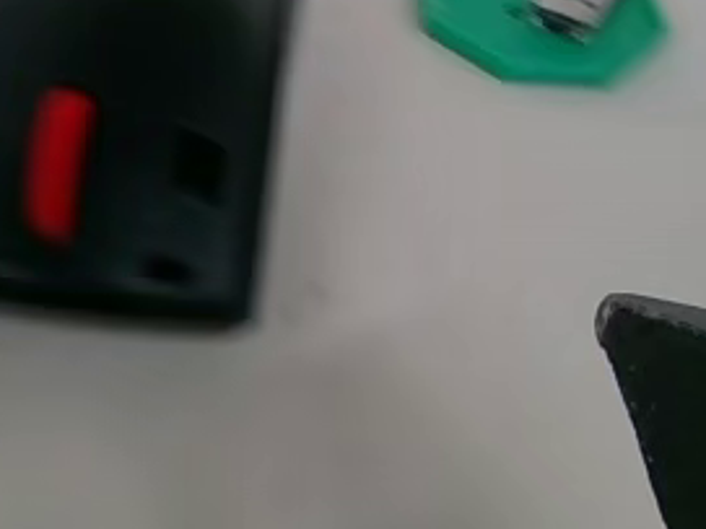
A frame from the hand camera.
(1) Next: the spot at (276, 283) or the spot at (208, 239), which is closer to the camera?
Solution: spot at (208, 239)
(2) If I'm looking through this camera, how far away is the spot at (159, 55) (cm)? Round it. Leave out the unit.
Solution: 15
(3) So how far away from us is the spot at (263, 299) in this picture (cm)? Round it. Leave out the unit.
Solution: 16
(4) Which of these two is further from the camera: the spot at (37, 167), the spot at (240, 47)?
Solution: spot at (240, 47)
(5) Is the spot at (221, 110) in excess of 20 cm from the lens? Yes or no?
Solution: No
(6) Please compute the straight-line distance between the spot at (221, 110) and the spot at (37, 167). (in cm) Round it. Leave out the unit.
Solution: 3
